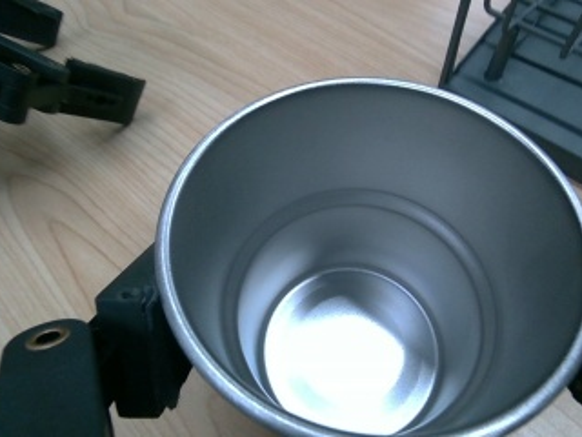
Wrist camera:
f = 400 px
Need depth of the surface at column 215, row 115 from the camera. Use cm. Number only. 21.7
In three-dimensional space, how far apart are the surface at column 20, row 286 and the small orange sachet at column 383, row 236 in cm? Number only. no small orange sachet in view
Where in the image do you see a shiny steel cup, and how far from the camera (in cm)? column 371, row 274, 13.2 cm
